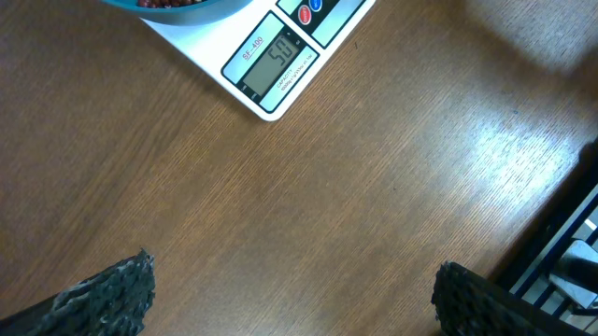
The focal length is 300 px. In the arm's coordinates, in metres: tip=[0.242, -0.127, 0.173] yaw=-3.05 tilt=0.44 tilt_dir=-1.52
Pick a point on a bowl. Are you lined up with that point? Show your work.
Bowl: pixel (202, 13)
Going straight down, the gripper lands at: (294, 202)
Gap right in the image ≈ -0.062 m
Gap up in the image ≈ 0.133 m
Image right, in the arm's axes = (cos(yaw), sin(yaw)) = (cos(-3.05), sin(-3.05)) = (-0.996, -0.091)
Image up, in the arm's axes = (-sin(yaw), cos(yaw)) = (0.091, -0.996)
Move = gap right × image right + gap up × image up = -0.062 × (-0.996, -0.091) + 0.133 × (0.091, -0.996) = (0.074, -0.127) m
Target = tip + move = (0.242, -0.127) + (0.074, -0.127) = (0.316, -0.254) m
Length of the move = √(0.074² + (-0.127)²) = 0.147 m
Lined up (within 0.02 m)? 0.147 ≥ 0.02, so no
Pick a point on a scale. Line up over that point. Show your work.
Scale: pixel (263, 50)
Going straight down, the gripper lands at: (294, 202)
Gap right in the image ≈ -0.028 m
Gap up in the image ≈ 0.130 m
Image right, in the arm's axes = (cos(yaw), sin(yaw)) = (cos(-3.05), sin(-3.05)) = (-0.996, -0.091)
Image up, in the arm's axes = (-sin(yaw), cos(yaw)) = (0.091, -0.996)
Move = gap right × image right + gap up × image up = -0.028 × (-0.996, -0.091) + 0.130 × (0.091, -0.996) = (0.040, -0.127) m
Target = tip + move = (0.242, -0.127) + (0.040, -0.127) = (0.282, -0.254) m
Length of the move = √(0.040² + (-0.127)²) = 0.133 m
Already lined up (within 0.02 m)? 0.133 ≥ 0.02, so no
